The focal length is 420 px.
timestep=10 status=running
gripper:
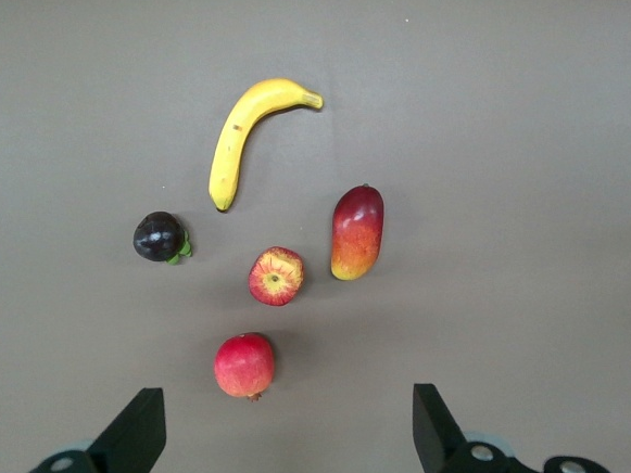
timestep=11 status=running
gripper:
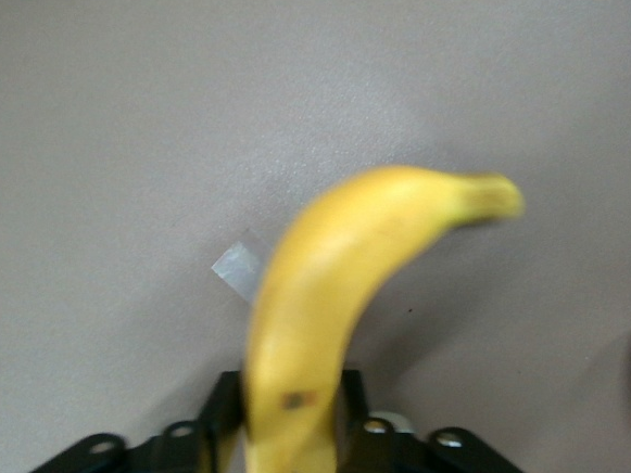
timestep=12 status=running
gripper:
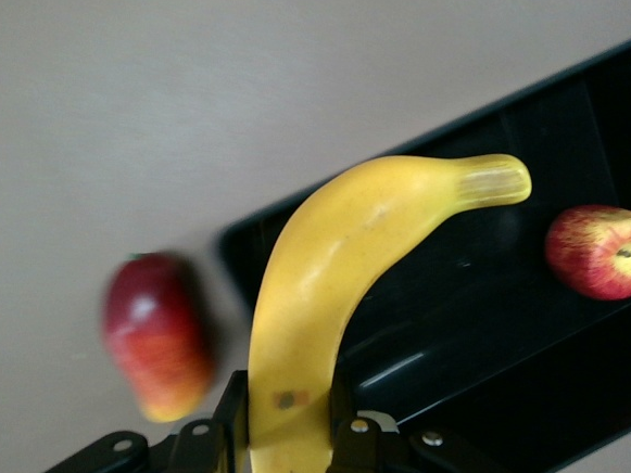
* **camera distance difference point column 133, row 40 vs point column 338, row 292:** 145 mm
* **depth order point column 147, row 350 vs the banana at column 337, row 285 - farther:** Point column 147, row 350
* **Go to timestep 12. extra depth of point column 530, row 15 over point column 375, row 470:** 229 mm
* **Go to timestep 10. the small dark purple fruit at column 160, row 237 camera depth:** 510 mm
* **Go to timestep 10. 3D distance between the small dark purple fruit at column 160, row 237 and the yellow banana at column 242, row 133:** 160 mm
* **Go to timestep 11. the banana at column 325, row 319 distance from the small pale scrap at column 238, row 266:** 47 mm
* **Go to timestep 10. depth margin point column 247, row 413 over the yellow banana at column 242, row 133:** 87 mm
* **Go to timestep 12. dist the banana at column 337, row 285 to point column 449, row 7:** 271 mm
